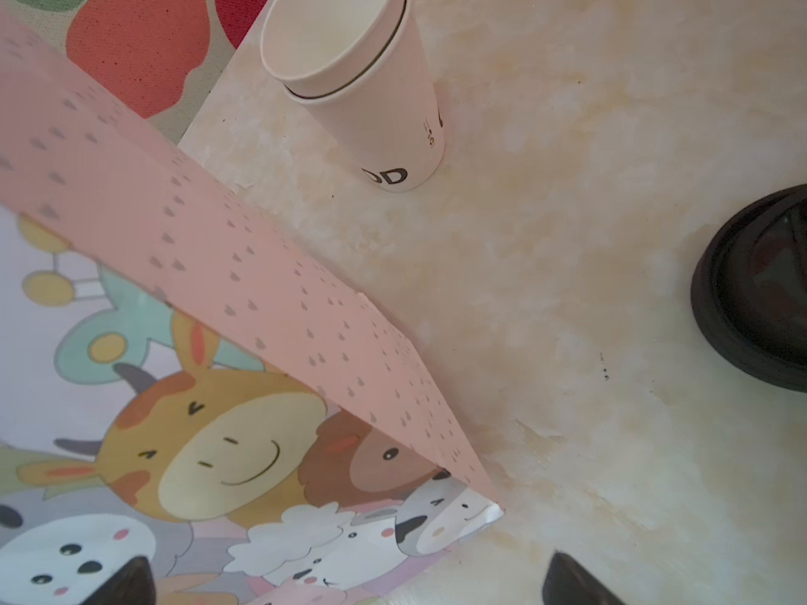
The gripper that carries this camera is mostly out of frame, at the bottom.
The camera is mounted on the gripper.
- How far does the cup at pixel x=335, y=84 sit from the gripper fingertips?
- 22 centimeters
